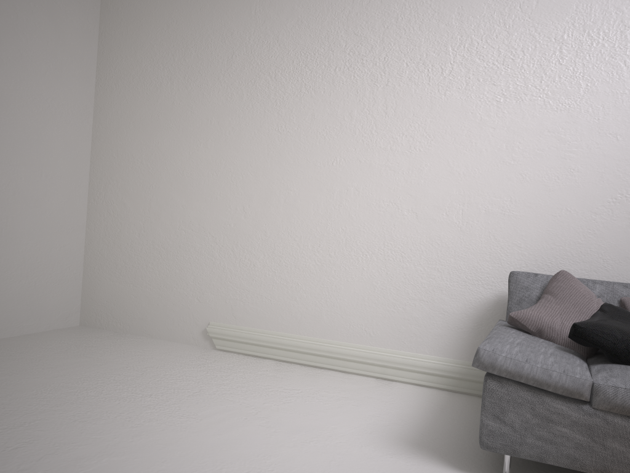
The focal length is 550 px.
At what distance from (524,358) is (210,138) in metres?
2.73

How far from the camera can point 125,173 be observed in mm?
4208

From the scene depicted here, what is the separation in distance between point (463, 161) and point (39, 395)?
8.52 ft

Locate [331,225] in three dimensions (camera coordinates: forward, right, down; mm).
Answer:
(3563, -36, -78)

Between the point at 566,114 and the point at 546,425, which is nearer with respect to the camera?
the point at 546,425

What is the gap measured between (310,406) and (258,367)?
0.78m

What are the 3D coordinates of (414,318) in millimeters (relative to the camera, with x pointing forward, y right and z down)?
(3350, 477, 497)

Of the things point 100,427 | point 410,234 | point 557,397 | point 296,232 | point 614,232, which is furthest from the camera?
point 296,232

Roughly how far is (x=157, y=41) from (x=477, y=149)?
2.54 m

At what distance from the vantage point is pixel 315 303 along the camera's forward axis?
11.8ft

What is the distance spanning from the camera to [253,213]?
3.78 m

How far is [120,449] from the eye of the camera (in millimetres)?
2129

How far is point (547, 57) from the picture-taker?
3.08 metres

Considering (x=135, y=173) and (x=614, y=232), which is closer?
(x=614, y=232)

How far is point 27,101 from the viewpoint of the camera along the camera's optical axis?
12.5 feet

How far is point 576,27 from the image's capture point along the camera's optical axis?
303 centimetres

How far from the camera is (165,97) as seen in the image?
4079 millimetres

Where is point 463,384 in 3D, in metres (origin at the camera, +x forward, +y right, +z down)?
(3.21, 0.75, 0.86)

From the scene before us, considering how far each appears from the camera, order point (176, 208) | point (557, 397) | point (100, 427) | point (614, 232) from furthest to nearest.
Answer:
point (176, 208) → point (614, 232) → point (100, 427) → point (557, 397)

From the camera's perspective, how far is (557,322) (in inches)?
97.5

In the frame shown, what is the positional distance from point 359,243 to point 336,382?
87 centimetres

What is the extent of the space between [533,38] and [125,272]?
3.27 m

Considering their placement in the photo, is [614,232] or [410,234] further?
[410,234]
